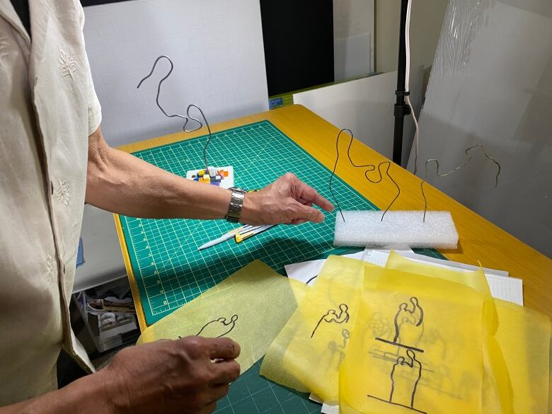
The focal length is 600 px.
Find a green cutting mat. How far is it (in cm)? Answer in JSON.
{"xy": [205, 268], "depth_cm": 91.9}
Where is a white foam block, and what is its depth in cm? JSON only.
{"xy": [395, 230], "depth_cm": 93.2}
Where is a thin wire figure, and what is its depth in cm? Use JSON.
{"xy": [187, 110], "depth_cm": 137.0}
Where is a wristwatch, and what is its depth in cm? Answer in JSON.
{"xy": [236, 204], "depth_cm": 95.6}
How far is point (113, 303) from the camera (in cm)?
130.1
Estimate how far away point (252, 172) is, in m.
1.156
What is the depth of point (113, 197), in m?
0.911
